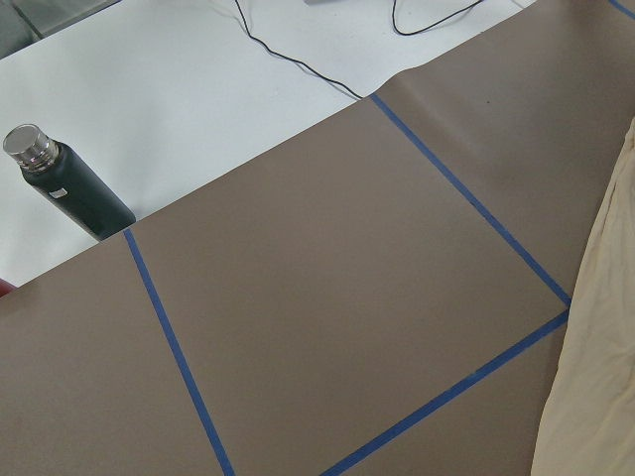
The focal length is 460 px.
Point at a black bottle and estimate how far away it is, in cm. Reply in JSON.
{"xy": [52, 166], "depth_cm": 58.0}
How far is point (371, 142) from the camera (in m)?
0.64
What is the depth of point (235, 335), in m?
0.54
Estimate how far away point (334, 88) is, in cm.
84.2
